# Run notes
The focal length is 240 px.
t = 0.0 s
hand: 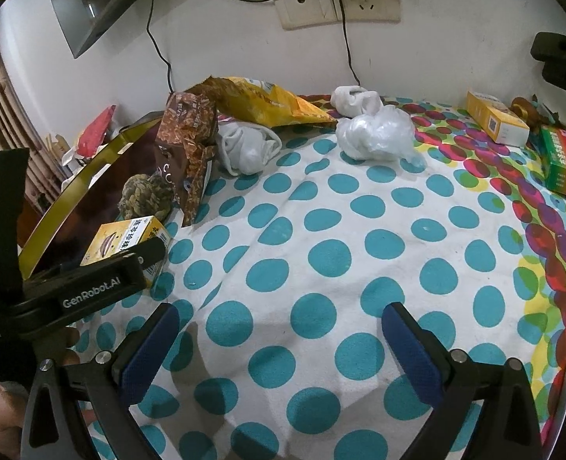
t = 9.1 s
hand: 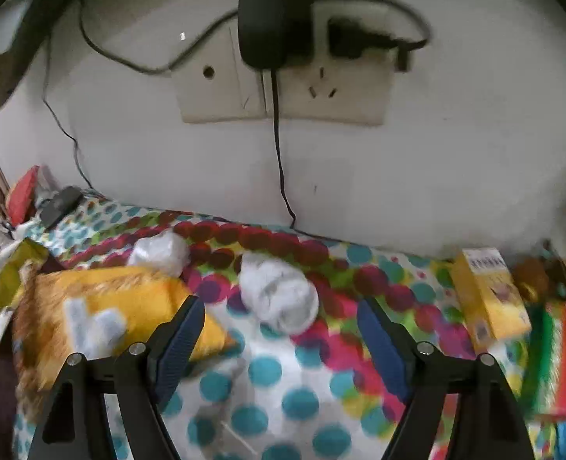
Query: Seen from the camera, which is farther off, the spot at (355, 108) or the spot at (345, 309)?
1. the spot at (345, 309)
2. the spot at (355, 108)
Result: 1.
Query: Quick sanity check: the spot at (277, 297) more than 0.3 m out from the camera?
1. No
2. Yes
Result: 1.
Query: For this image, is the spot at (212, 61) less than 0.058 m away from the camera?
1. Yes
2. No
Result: 2.
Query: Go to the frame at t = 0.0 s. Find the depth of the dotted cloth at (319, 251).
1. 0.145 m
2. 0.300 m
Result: 1.
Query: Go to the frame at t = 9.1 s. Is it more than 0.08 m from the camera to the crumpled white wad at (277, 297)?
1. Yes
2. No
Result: 1.
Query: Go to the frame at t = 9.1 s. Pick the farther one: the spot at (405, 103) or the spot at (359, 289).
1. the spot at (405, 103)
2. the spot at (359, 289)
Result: 2.
